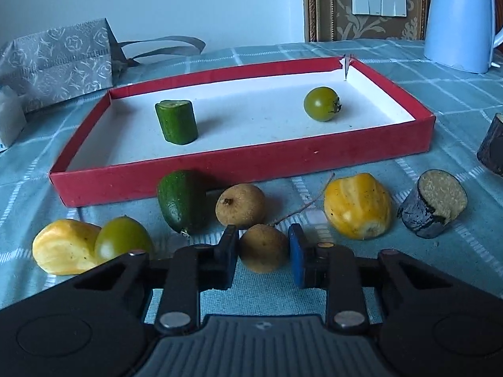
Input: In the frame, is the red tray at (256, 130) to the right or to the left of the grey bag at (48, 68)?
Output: right
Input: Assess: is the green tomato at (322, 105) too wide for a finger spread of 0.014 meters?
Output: Yes.
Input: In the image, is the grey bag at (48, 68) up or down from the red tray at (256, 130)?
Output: up
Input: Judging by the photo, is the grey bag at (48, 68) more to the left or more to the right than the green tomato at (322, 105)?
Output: left
